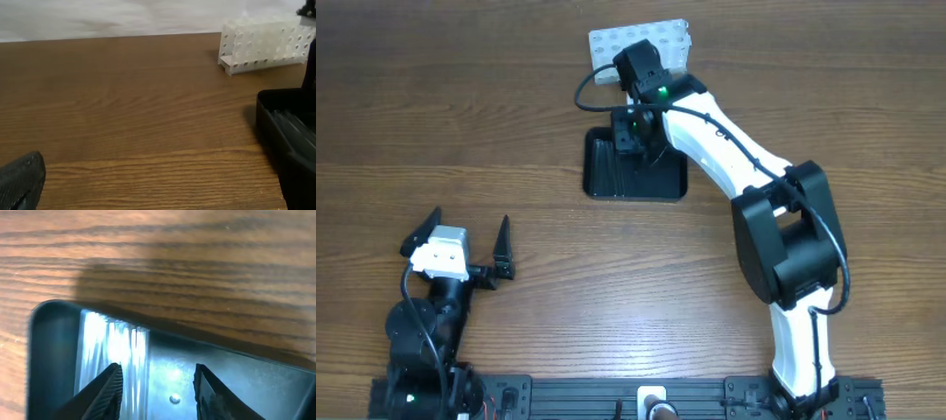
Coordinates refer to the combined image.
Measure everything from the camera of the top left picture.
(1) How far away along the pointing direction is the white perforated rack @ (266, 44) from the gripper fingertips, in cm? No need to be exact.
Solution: About 36 centimeters
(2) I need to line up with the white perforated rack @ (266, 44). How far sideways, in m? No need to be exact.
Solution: 0.18 meters to the right
